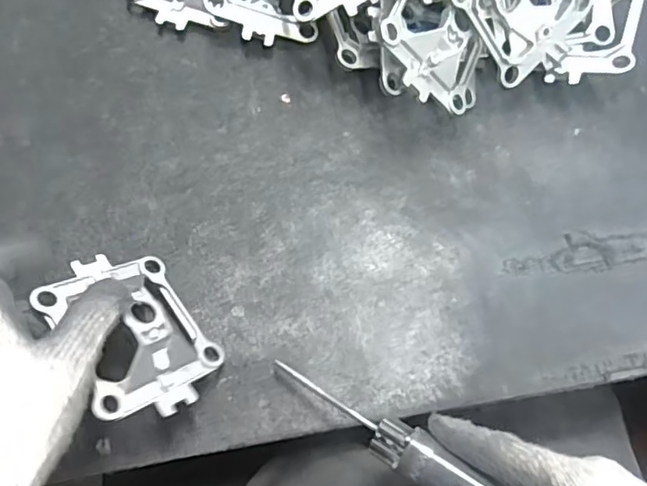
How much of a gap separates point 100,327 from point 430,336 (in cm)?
23.1

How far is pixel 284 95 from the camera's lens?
48.7 cm

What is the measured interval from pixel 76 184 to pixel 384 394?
293 mm

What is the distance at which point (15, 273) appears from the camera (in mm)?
355

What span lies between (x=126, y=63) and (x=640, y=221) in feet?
1.462

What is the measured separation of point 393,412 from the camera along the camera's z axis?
407 millimetres

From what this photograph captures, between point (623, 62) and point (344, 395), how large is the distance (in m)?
0.338

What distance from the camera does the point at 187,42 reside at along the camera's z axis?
0.499m

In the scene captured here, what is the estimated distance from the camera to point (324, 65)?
19.50 inches

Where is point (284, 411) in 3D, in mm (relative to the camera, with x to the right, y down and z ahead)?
(-28, 120, 408)

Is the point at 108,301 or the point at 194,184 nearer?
the point at 108,301

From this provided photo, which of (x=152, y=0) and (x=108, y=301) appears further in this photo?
(x=152, y=0)

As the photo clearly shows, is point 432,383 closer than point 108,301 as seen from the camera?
No

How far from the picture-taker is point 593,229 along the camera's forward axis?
0.452 meters

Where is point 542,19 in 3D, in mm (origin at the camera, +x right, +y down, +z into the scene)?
(173, -176, 451)

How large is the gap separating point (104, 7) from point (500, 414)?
48.9 centimetres

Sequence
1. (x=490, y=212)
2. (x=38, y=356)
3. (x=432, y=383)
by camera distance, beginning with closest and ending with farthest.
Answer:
1. (x=38, y=356)
2. (x=432, y=383)
3. (x=490, y=212)

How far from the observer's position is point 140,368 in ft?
1.192

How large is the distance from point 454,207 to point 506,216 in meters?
0.041

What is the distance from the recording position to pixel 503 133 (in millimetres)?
479

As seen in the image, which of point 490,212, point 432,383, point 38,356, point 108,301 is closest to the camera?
point 38,356

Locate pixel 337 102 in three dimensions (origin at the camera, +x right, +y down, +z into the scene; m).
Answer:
(0.012, -0.120, 0.488)

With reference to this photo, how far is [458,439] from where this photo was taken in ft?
1.148
